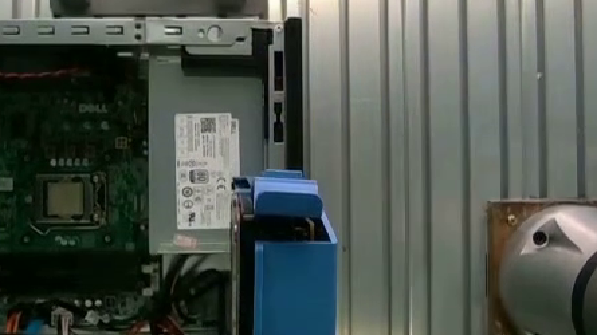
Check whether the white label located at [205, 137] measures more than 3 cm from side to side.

yes

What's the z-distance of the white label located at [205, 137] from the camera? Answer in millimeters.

355 mm, roughly.

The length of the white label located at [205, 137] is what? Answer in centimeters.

It comes to about 7.6 cm.

